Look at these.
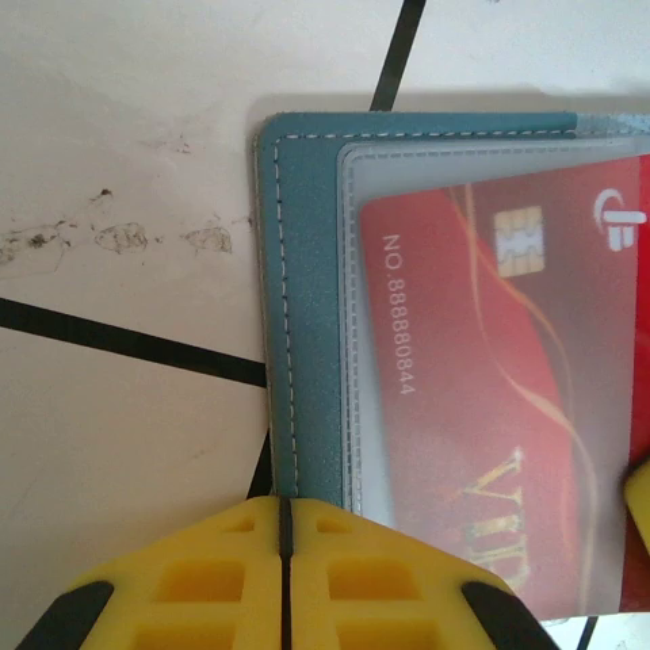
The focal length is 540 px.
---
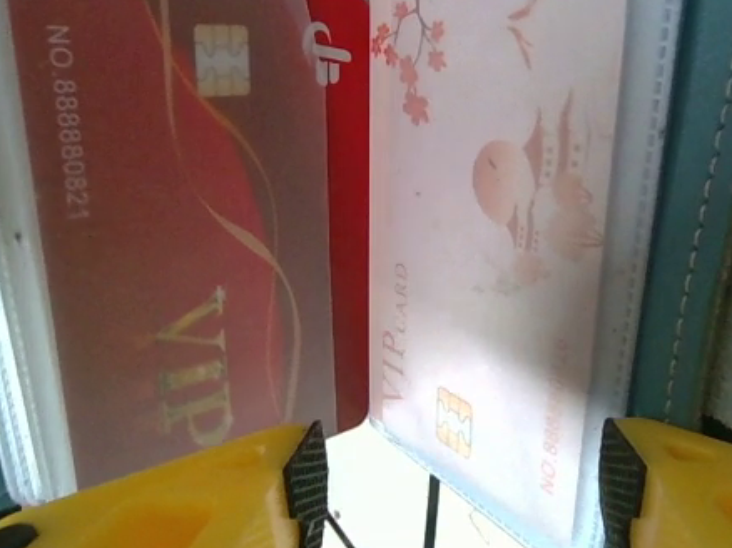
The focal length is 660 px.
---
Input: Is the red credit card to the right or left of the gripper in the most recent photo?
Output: left
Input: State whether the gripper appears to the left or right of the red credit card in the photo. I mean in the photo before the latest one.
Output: left
